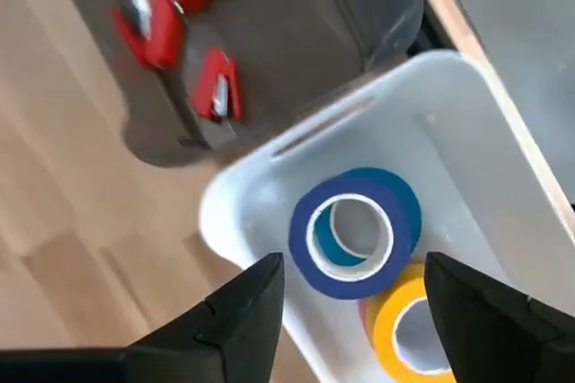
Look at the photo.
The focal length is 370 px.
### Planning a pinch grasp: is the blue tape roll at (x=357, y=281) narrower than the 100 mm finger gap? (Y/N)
Y

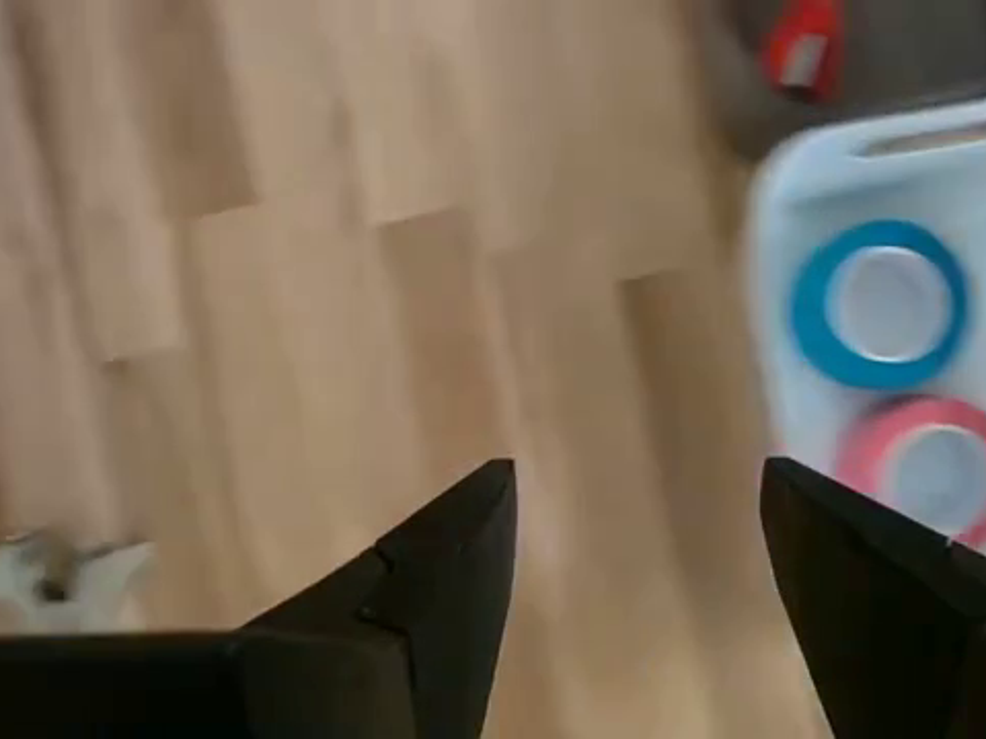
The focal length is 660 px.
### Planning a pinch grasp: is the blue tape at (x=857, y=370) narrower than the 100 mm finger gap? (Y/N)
Y

